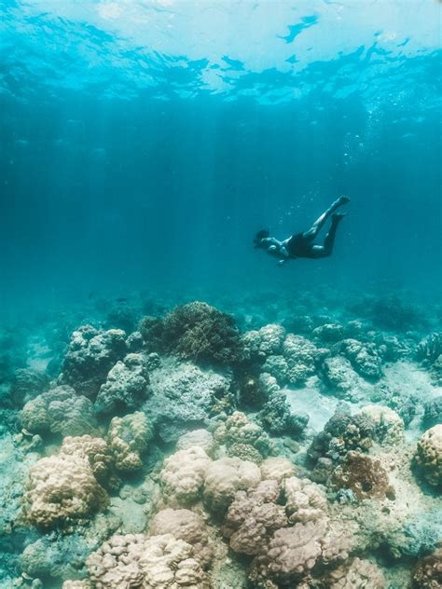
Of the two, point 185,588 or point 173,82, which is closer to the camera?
point 185,588

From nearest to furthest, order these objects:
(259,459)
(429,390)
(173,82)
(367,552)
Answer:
(367,552), (259,459), (429,390), (173,82)

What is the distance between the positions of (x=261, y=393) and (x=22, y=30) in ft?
96.6

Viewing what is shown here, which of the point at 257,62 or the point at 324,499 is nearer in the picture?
the point at 324,499

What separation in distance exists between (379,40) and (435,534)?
33075 mm

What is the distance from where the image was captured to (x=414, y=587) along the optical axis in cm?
471

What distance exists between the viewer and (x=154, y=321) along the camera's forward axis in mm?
10633

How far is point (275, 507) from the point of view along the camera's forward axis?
4.93 m

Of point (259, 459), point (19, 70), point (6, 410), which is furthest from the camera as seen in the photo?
point (19, 70)

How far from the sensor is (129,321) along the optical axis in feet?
58.6

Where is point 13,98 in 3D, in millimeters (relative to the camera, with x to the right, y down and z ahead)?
(-18772, -17759, 32031)

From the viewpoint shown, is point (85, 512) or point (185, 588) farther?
point (85, 512)

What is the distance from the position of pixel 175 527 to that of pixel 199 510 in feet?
1.95

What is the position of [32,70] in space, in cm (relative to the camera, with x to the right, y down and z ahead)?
(-1528, -1814, 2864)

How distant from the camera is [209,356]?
8.92 meters

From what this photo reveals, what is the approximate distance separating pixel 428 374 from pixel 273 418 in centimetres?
704

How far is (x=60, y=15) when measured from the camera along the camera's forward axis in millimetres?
23734

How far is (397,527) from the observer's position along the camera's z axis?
17.2 ft

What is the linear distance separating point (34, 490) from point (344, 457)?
17.0 ft

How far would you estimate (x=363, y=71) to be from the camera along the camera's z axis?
1238 inches

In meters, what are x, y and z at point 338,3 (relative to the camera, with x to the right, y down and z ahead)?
(7.81, -19.45, 23.62)

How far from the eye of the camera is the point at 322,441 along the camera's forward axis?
700 centimetres

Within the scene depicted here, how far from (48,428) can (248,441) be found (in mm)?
4369
